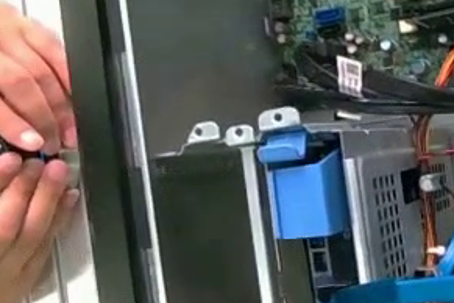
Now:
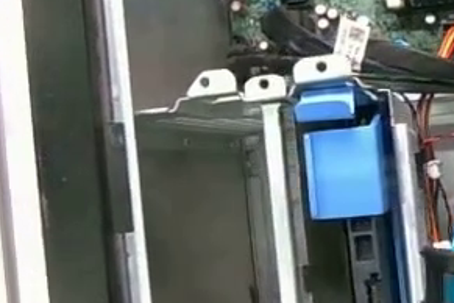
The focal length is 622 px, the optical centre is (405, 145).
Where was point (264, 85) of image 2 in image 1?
[239, 133]
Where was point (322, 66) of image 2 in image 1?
[278, 117]
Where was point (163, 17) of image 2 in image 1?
[194, 69]
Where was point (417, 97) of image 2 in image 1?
[417, 117]
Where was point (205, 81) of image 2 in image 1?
[199, 131]
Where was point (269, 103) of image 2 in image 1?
[246, 146]
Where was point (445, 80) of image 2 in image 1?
[436, 103]
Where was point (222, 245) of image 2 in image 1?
hidden
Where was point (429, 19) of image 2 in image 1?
[442, 39]
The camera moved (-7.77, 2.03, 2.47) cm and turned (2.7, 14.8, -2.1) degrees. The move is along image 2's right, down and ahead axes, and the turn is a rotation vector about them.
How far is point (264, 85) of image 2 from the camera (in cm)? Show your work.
Same point in image 1: (239, 133)
Lens distortion: small
With the camera's turn undone = (239, 133) rotated by (-2.7, -14.8, 2.1) degrees = (50, 153)
Parallax in x = 50 - 264 = -214 px
Pixels from centre = 50 - 405 = -355 px
Depth = (focal length * move right - pixels from centre * move ahead) / parallax = (622 * (-7.77) - (-355) * 2.47) / (-214) = (-4832.94 - (-876.85)) / (-214) = -3956.09 / (-214) = 18.5 cm
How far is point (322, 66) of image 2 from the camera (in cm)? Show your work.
Same point in image 1: (278, 117)
Lens distortion: small
With the camera's turn undone = (278, 117) rotated by (-2.7, -14.8, 2.1) degrees = (98, 137)
Parallax in x = 98 - 322 = -224 px
Pixels from centre = 98 - 405 = -307 px
Depth = (focal length * move right - pixels from centre * move ahead) / parallax = (622 * (-7.77) - (-307) * 2.47) / (-224) = (-4832.94 - (-758.29)) / (-224) = -4074.65 / (-224) = 18.2 cm
